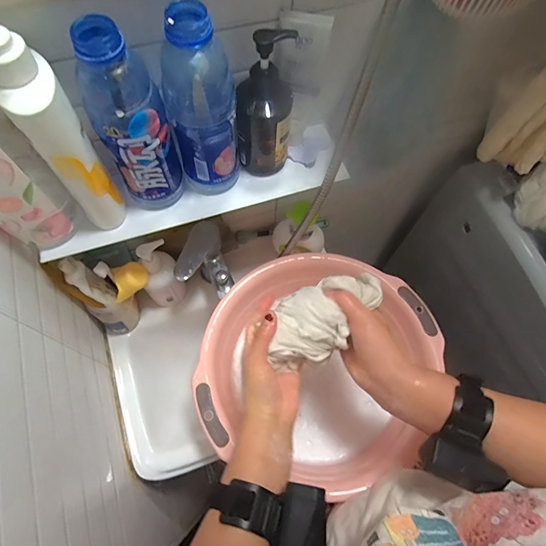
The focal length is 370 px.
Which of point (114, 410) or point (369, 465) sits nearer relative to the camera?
point (369, 465)

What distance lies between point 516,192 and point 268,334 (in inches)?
21.28

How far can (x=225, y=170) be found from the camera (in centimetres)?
44.8

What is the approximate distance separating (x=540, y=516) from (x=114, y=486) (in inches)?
19.15

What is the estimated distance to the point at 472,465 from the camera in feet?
1.108

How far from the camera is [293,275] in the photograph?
1.989ft

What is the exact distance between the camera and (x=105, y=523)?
44.7 centimetres

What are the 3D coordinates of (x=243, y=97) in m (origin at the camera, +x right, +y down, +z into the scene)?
(-0.032, -0.193, 0.409)

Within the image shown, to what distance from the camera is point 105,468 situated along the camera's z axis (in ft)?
1.625

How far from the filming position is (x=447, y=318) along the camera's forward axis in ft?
2.845

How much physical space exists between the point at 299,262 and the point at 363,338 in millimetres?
230

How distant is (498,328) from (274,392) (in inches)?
22.69

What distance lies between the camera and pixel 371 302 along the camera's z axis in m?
0.415

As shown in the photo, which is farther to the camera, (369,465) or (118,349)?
(118,349)

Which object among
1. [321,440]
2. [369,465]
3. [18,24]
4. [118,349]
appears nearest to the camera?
[18,24]

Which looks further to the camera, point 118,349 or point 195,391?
point 118,349

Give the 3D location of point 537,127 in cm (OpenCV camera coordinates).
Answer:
(36.4, -20.0, 51.3)

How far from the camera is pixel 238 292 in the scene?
58.6 centimetres

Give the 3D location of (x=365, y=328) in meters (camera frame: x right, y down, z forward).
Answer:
(0.098, 0.059, 0.395)

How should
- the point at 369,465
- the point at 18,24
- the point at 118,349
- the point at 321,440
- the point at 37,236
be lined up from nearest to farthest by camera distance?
the point at 18,24 < the point at 37,236 < the point at 369,465 < the point at 321,440 < the point at 118,349

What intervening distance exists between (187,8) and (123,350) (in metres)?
0.533

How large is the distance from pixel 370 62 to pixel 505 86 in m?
0.364

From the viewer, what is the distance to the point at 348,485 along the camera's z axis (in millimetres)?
485
